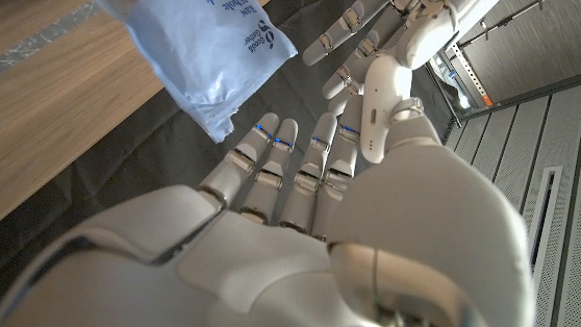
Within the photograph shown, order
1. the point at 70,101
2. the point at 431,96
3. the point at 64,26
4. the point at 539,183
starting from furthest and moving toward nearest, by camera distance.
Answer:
the point at 539,183, the point at 431,96, the point at 70,101, the point at 64,26

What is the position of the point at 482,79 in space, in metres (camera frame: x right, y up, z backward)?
(1.698, 0.684, -1.925)

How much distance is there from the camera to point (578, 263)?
0.940 metres

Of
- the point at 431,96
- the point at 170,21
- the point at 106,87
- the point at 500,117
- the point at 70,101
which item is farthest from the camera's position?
the point at 500,117

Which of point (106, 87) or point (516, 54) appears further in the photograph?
point (516, 54)

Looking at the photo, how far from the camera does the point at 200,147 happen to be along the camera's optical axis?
0.542 meters

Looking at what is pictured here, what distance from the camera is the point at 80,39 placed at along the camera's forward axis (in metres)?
0.278

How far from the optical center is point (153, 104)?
510mm

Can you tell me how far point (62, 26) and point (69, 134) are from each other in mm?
191

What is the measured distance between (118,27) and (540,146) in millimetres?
2237

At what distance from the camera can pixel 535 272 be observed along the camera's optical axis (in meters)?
1.039

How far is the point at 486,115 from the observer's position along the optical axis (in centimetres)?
203.8

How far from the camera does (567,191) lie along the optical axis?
115.8 cm

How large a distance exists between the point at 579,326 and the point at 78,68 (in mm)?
1679

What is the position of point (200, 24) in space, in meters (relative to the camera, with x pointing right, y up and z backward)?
(-0.067, 0.097, -0.185)

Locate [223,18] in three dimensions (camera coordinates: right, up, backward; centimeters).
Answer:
(-5.4, 11.0, -19.9)

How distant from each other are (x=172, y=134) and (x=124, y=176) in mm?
114

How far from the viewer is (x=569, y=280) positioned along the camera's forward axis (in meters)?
0.930

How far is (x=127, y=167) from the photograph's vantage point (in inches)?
18.96

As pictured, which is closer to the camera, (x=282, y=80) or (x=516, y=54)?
(x=282, y=80)

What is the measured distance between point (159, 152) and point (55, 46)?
26.2 centimetres

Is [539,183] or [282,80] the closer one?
[282,80]

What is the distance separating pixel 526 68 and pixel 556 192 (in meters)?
1.016
